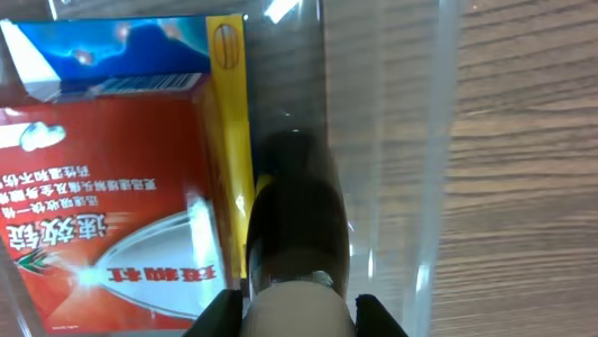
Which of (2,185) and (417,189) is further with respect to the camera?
(417,189)

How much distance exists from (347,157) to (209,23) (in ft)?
0.299

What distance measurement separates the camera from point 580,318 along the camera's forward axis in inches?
9.32

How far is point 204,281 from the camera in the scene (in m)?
0.125

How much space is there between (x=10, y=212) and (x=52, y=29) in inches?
2.46

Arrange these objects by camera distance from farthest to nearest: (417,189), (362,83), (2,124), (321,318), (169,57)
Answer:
(417,189)
(362,83)
(169,57)
(2,124)
(321,318)

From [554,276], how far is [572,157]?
79 millimetres

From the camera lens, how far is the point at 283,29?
0.159 metres

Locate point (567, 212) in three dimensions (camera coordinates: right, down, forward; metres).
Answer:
(0.153, 0.025, 0.206)

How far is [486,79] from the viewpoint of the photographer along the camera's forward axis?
0.174 m

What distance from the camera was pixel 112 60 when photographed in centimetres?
12.4

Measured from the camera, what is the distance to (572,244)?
0.703 ft

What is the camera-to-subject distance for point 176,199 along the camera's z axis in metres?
0.113

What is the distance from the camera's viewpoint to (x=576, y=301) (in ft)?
0.758

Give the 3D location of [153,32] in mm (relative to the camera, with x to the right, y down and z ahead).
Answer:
(-49, -46, 123)

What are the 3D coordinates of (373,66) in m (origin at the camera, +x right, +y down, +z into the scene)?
(0.034, -0.046, 0.168)

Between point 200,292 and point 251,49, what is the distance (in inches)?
4.03

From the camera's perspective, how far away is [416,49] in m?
0.167

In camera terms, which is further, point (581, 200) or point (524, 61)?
point (581, 200)

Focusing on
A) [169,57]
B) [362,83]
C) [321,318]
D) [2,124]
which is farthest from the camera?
[362,83]

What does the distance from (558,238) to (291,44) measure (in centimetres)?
19.0

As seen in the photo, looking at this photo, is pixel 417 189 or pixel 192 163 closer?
pixel 192 163

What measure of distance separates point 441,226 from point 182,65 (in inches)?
6.17
